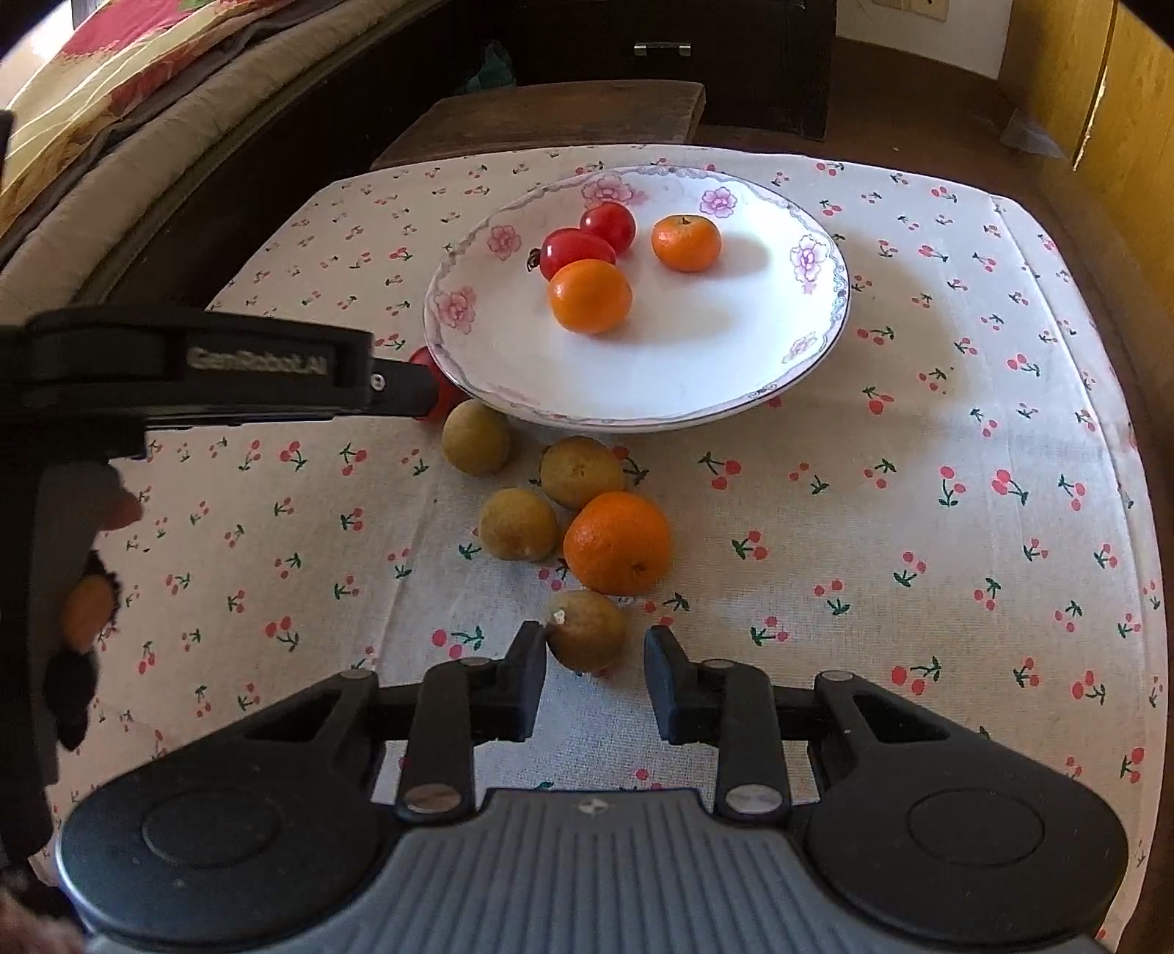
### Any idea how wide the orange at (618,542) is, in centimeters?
Something like 3.4 cm.

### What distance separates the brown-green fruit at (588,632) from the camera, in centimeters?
It's roughly 16.0 cm from the lens.

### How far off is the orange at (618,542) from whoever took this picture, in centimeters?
Somewhere near 16.7 cm.

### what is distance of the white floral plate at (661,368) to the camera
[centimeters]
Somewhere near 22.1 cm.

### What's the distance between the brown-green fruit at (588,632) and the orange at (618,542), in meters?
Somewhere around 0.029 m.

